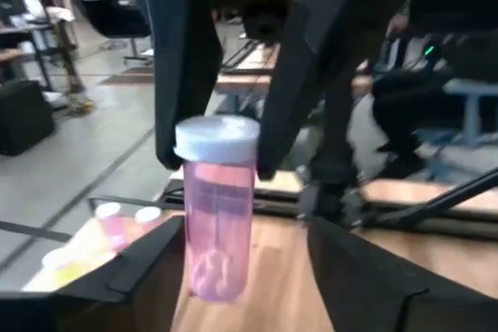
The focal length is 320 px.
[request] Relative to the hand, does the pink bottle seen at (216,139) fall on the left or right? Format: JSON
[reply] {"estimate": "left"}
